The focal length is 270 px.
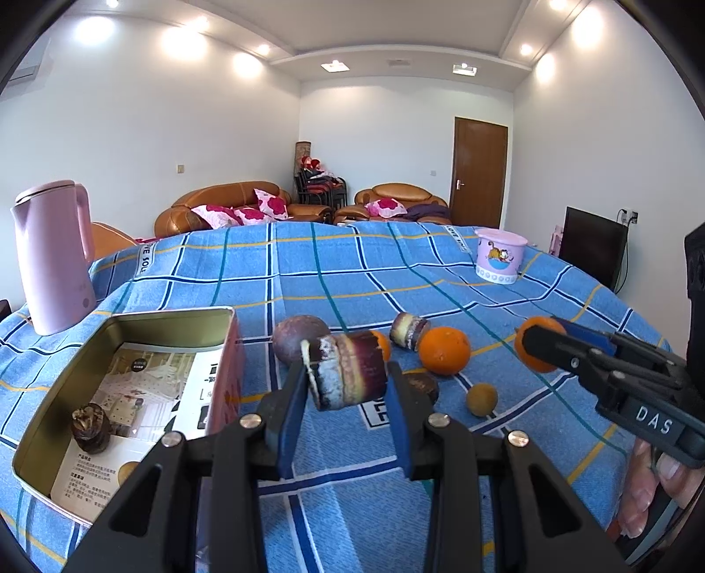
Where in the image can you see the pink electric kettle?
(53,256)

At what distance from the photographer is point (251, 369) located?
0.722ft

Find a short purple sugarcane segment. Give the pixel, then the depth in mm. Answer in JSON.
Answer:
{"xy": [350, 375], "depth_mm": 103}

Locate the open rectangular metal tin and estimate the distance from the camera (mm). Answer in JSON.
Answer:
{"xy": [132, 322], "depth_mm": 207}

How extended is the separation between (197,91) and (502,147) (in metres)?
4.29

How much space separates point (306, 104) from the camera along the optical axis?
3741 millimetres

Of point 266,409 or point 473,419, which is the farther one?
point 473,419

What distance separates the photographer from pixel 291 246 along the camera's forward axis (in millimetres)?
441

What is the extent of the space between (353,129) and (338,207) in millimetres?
1403

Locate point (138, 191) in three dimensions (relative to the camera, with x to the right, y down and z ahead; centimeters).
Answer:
(-184.0, -98.5, 173.5)

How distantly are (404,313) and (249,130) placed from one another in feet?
12.19

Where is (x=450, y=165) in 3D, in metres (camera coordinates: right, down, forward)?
(1.654, -2.134, 3.605)

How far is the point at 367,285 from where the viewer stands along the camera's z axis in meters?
0.39

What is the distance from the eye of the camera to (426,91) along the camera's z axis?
3.17 m

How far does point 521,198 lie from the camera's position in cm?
309.0

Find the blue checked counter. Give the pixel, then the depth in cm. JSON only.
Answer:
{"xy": [353, 282], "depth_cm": 39.6}

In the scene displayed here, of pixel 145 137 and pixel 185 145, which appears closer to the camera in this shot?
pixel 145 137

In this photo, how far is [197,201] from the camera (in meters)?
2.19

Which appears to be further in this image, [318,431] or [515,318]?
[515,318]

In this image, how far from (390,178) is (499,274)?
13.201 feet

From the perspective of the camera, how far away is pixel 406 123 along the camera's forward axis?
3.51m
